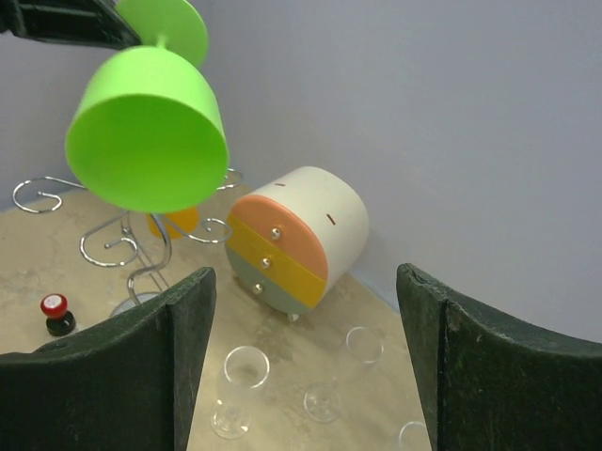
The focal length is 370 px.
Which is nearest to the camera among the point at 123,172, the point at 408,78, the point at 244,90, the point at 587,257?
the point at 123,172

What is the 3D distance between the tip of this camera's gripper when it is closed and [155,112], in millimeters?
112

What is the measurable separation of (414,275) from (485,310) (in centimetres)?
3.5

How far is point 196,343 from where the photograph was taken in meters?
0.122

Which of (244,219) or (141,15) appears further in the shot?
(244,219)

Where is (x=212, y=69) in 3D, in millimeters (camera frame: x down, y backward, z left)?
(-422, -966, 251)

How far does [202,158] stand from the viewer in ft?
0.694

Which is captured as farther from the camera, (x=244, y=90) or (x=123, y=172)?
(x=244, y=90)

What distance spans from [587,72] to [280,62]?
56.6 centimetres

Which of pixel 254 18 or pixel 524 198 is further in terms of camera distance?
pixel 254 18

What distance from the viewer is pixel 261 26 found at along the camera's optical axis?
2.656 feet

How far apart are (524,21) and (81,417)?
657 mm

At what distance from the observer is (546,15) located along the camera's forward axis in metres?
0.499

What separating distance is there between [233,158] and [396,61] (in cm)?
54.7

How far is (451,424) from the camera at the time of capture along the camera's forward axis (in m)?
0.095

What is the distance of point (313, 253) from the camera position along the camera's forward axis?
23.78 inches

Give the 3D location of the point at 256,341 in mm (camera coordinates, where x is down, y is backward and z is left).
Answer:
(211, -701, 97)

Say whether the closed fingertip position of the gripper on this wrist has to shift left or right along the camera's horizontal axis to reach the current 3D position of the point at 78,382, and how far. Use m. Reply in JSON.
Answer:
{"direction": "left", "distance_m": 0.037}

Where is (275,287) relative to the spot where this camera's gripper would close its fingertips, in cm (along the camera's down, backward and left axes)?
(9.0, -54.1, 5.9)

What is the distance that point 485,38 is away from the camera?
0.554 m

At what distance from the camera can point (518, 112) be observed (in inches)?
22.08

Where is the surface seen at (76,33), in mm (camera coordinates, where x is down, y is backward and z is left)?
(-153, -282, 179)

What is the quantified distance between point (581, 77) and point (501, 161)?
0.152m

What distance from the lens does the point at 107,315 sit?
66.2 cm

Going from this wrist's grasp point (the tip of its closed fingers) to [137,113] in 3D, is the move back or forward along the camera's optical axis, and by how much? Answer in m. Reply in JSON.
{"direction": "forward", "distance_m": 0.034}

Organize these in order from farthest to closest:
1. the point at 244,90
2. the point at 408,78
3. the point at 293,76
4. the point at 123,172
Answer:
the point at 244,90
the point at 293,76
the point at 408,78
the point at 123,172

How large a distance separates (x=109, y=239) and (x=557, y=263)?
0.856m
